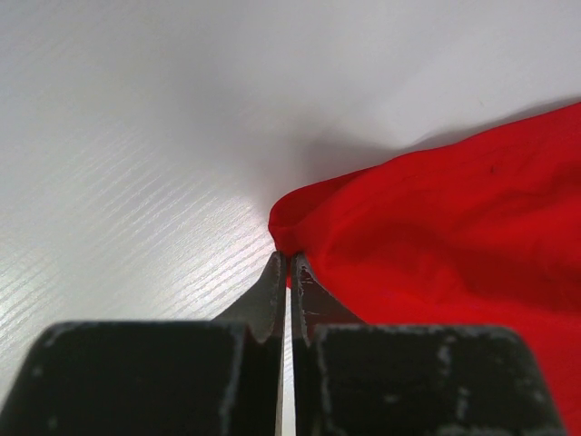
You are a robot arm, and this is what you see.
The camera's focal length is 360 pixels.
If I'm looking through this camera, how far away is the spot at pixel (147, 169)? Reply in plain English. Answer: The distance from the camera to the spot at pixel (147, 169) is 6.5 in.
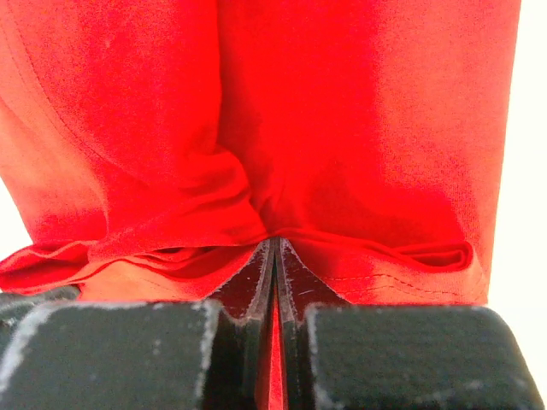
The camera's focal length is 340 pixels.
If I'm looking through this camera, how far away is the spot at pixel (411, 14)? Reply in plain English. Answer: The distance from the camera to the spot at pixel (411, 14) is 4.4 in.
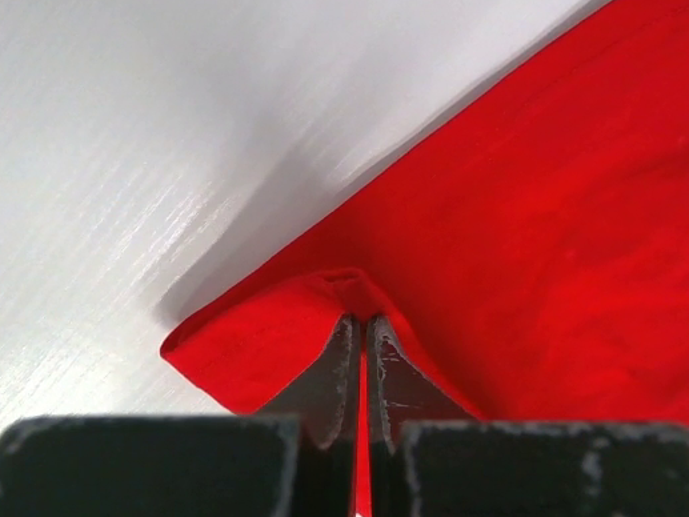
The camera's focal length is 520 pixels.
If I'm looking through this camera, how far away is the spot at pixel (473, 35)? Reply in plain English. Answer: The distance from the camera to the spot at pixel (473, 35) is 6.8 in.
